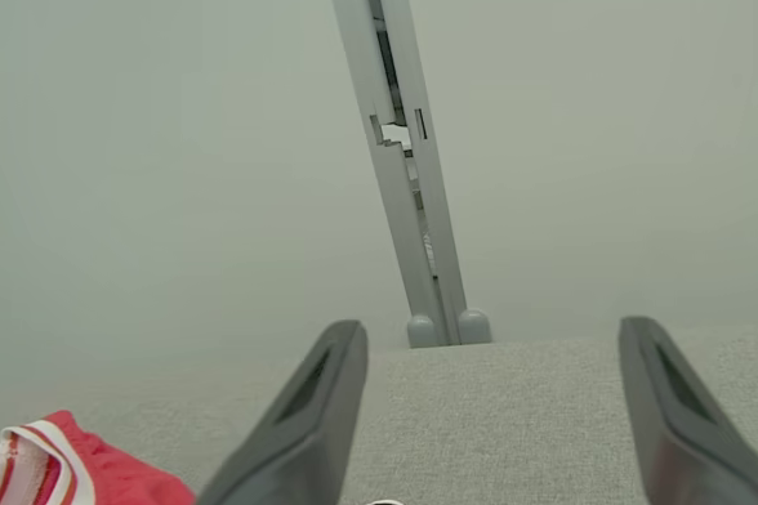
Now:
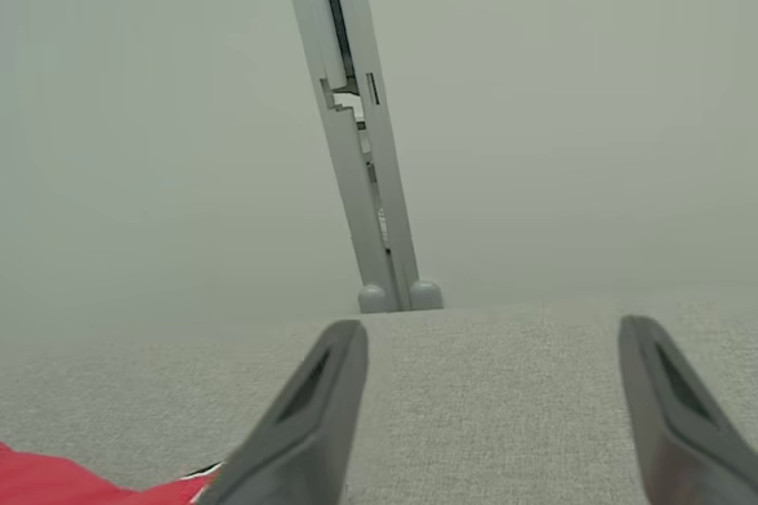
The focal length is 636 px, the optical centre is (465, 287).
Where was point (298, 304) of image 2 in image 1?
hidden
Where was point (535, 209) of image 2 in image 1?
[583, 236]
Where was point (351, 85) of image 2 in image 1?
[398, 117]
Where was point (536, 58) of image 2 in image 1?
[583, 87]
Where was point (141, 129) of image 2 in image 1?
[196, 166]
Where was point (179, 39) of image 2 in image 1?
[233, 79]
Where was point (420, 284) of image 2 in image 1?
[468, 313]
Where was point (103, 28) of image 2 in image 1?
[160, 71]
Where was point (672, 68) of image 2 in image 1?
[721, 93]
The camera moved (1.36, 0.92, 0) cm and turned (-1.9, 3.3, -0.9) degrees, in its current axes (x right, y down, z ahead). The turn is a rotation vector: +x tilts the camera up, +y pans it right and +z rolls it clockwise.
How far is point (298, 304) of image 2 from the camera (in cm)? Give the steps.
In image 1: hidden, so can't triangulate
Depth ≈ 85.6 cm
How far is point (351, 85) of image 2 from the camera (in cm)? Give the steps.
In image 1: (398, 117)
Lens distortion: small
With the camera's turn undone = (398, 117) rotated by (1.9, -3.3, 0.9) degrees = (363, 91)
Parallax in x = 363 - 351 = 12 px
Pixels from centre = 363 - 465 = -102 px
Depth = (focal length · move right - pixels from centre · move ahead) / parallax = (636 · 1.36 - (-102) · 0) / 12 = (864.96 - 0) / 12 = 864.96 / 12 = 72.1 cm
